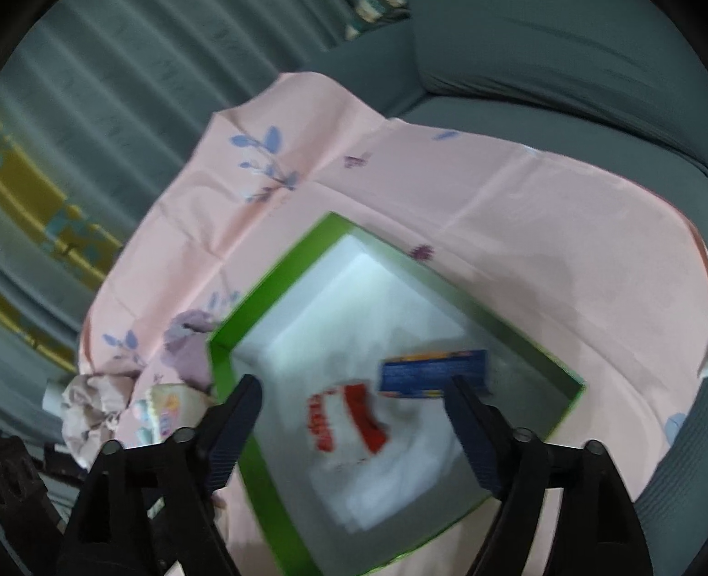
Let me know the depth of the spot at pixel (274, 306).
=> roughly 30.3 cm
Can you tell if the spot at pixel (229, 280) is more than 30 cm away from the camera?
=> yes
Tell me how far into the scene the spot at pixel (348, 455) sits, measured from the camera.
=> roughly 18.3 cm
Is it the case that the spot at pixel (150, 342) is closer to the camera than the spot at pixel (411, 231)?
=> no
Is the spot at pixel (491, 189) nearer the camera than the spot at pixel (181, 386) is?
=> no
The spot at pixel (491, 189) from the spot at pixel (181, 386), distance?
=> roughly 39.1 cm
